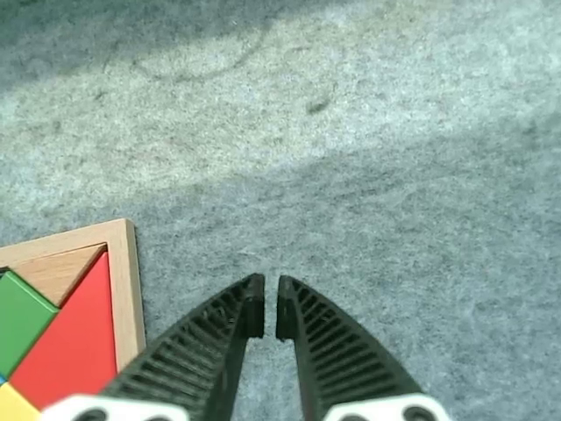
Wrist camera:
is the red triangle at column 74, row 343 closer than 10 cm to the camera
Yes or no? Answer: No.
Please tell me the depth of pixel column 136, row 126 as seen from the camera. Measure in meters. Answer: 0.209 m.
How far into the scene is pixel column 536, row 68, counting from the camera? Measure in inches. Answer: 7.6 in.
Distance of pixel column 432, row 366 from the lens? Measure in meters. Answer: 0.161 m.
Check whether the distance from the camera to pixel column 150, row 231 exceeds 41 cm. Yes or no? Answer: No.
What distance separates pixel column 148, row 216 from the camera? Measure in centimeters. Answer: 19.3 cm.
